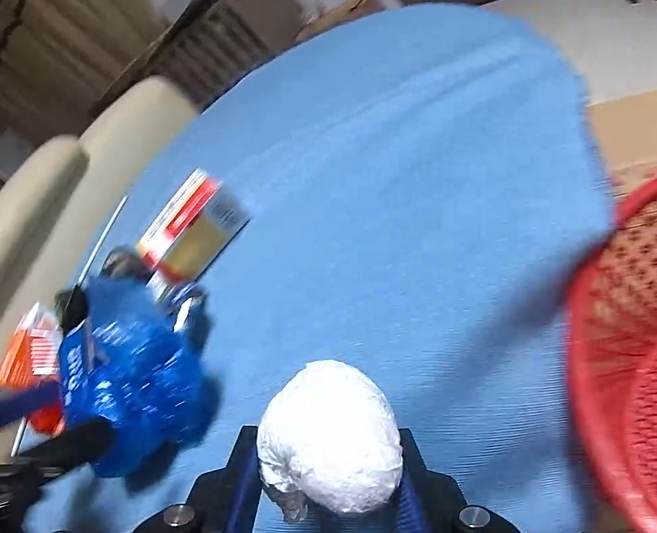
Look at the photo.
Please report the distance between the lens and the point at (248,314). Answer in inches.
Answer:
About 10.1 inches.
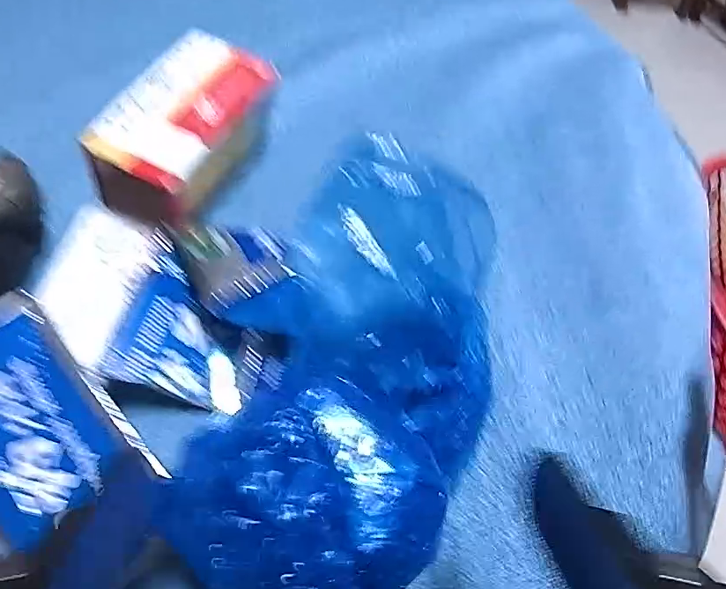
Please report the distance between the lens and the point at (574,514). Answer in inches.
Answer:
About 3.2 inches.
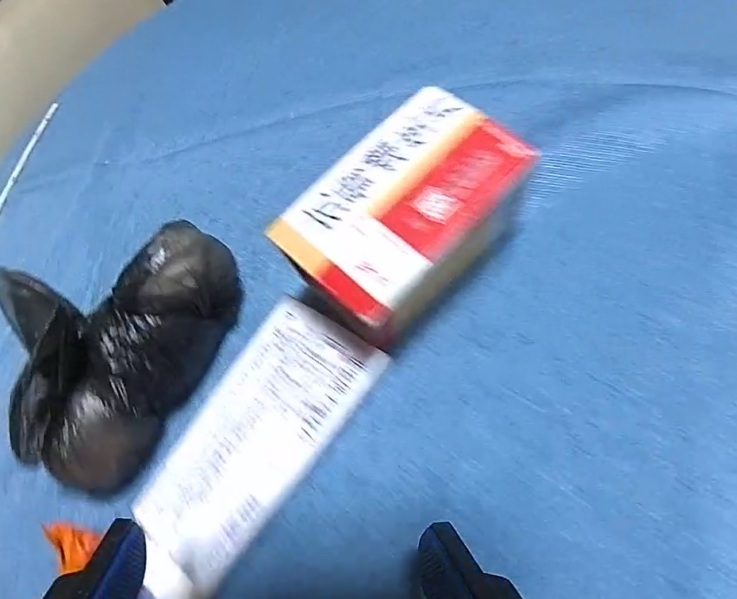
Please report the distance between the lens and the point at (392,597). Answer in inches.
Answer:
About 5.2 inches.
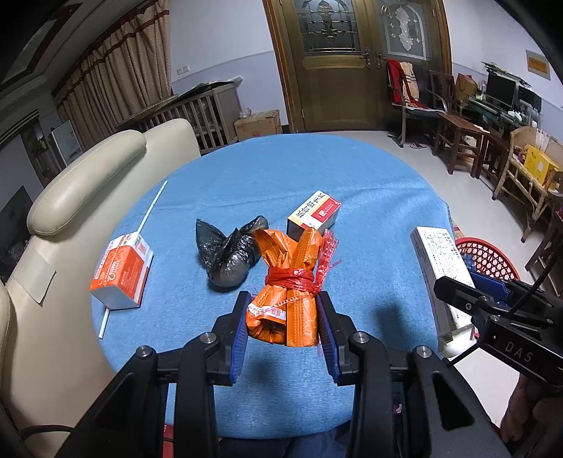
Please report the distance between the lens and the point at (240,129). Answer in inches.
Answer:
About 82.4 inches.
